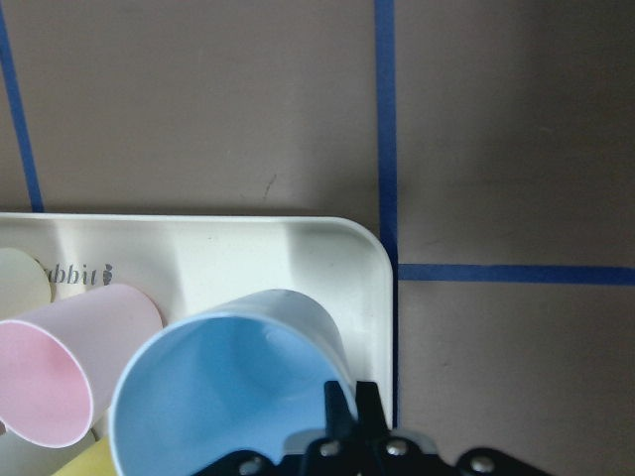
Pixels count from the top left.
[request] What distance is pixel (564,213) from the camera at?
[reply] 0.24 meters.
[request] Which one is more distant from the lens: pixel (572,193) or pixel (185,456)?
[reply] Pixel (572,193).
[request] nearer the camera? pixel (486,47) or pixel (350,291)
[reply] Pixel (486,47).
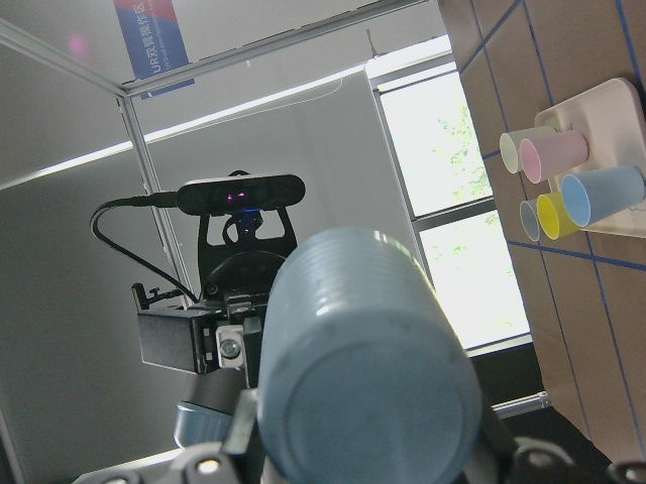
[request] What distance is pixel (263,460) from the camera at?
[reply] 0.11 meters.
[request] Which one is more distant from the lens: pixel (526,63) or pixel (15,161)?
[reply] Pixel (15,161).
